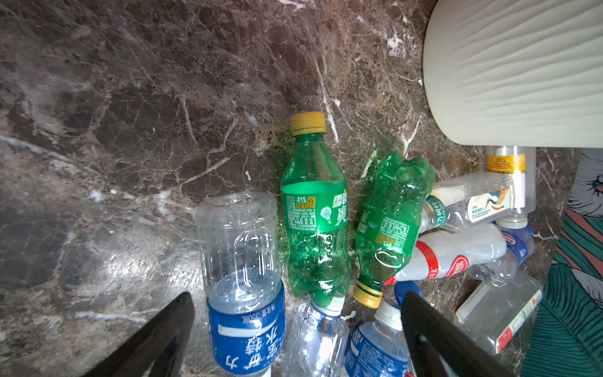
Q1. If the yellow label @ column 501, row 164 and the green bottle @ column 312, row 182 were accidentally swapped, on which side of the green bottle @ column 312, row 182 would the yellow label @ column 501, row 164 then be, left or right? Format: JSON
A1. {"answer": "left"}

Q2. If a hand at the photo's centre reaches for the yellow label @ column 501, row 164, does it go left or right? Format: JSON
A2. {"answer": "right"}

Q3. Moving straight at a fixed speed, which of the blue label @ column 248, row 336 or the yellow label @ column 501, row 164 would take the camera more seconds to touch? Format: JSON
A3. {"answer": "the yellow label"}

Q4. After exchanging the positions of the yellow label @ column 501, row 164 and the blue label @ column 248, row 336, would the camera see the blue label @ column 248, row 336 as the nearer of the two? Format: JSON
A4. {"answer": "no"}

